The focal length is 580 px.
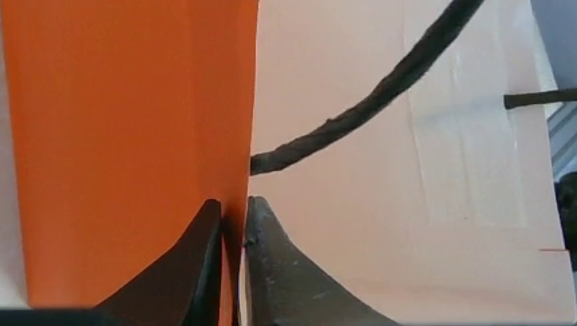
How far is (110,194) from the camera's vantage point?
210mm

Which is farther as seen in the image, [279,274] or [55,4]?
[55,4]

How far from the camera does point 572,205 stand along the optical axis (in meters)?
0.552

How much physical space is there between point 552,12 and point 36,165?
0.751 meters

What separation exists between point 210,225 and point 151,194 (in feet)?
0.211

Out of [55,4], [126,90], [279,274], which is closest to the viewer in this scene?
[279,274]

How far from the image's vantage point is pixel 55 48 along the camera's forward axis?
0.247 m

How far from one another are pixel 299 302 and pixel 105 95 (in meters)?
0.147

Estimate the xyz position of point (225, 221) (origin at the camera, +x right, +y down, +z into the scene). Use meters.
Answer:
(-0.015, 0.013, 0.134)

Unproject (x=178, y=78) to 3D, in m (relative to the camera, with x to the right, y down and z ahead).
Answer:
(-0.031, -0.024, 0.158)

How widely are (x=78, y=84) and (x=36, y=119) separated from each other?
7.3 cm

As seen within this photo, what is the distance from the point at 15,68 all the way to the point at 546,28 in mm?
747

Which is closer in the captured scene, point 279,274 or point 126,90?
point 279,274

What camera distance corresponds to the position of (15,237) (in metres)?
0.336

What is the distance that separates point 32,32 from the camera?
0.904 ft

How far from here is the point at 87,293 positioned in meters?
0.244

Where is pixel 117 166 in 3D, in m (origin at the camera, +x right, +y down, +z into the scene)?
(-0.061, 0.001, 0.202)

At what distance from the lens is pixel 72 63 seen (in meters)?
0.228

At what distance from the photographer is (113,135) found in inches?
7.96

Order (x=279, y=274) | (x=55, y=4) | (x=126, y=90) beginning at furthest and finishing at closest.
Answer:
(x=55, y=4)
(x=126, y=90)
(x=279, y=274)

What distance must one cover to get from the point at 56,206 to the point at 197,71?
155 millimetres

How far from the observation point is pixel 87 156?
8.90 inches
